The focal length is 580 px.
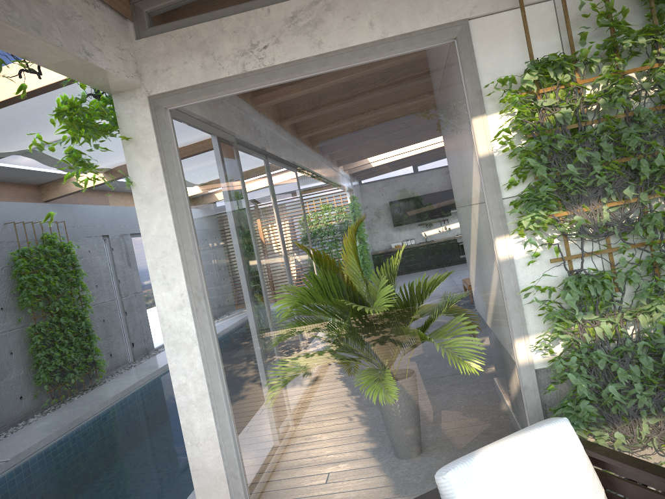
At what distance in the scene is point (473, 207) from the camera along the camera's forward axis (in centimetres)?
313

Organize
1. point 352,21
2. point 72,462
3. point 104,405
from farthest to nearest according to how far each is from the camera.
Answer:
point 104,405 → point 72,462 → point 352,21

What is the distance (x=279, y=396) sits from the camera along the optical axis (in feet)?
10.9

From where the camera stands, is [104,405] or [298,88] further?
[104,405]

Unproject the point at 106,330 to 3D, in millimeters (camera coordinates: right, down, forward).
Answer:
(-4026, 1438, 10246)

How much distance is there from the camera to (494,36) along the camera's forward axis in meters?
3.05

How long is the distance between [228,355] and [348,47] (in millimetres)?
1867

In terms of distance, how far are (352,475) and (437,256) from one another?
53.0 inches

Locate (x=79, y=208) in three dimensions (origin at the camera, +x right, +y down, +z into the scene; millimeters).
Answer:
(-4458, -715, 10150)

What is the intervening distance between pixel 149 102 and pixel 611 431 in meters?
3.06

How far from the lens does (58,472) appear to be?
564 cm

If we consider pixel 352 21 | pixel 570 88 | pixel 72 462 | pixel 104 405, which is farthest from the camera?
pixel 104 405

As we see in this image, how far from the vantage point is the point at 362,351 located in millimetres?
3256

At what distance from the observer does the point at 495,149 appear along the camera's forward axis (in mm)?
3082

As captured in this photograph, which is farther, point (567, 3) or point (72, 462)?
point (72, 462)

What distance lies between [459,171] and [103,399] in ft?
22.7

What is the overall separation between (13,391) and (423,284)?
683 centimetres

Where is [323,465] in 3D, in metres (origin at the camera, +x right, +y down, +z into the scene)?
(-0.05, 1.25, 3.32)

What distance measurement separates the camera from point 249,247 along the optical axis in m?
3.31

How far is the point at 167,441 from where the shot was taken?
5.92m

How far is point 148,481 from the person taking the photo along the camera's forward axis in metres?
4.90

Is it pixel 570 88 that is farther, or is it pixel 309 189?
pixel 309 189

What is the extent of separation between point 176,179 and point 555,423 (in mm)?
2321
